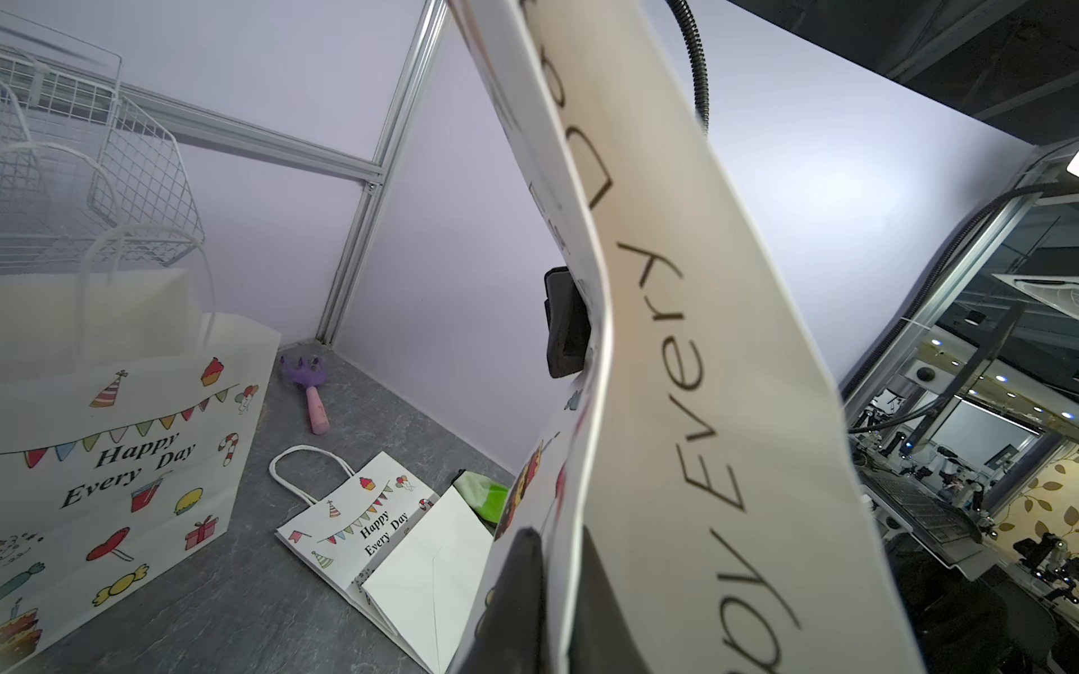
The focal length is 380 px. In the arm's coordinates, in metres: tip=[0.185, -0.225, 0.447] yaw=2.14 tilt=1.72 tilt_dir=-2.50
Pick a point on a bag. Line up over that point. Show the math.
Bag: at (125, 441)
Going straight down, the gripper lands at: (544, 546)
Error right in the image ≈ -0.265 m
Error up in the image ≈ 0.189 m
Image right, in the arm's axes = (cos(yaw), sin(yaw)) = (cos(2.14), sin(2.14)) = (-0.539, 0.842)
Image up, in the arm's axes = (-sin(yaw), cos(yaw)) = (-0.842, -0.539)
Move = error right × image right + error up × image up = -0.265 × (-0.539, 0.842) + 0.189 × (-0.842, -0.539) = (-0.016, -0.325) m
Target = tip + move = (0.185, -0.225) + (-0.016, -0.325) = (0.169, -0.550) m
Length of the move = √((-0.016)² + (-0.325)²) = 0.325 m
Lined up to begin with (within 0.02 m)? 0.325 ≥ 0.02, so no
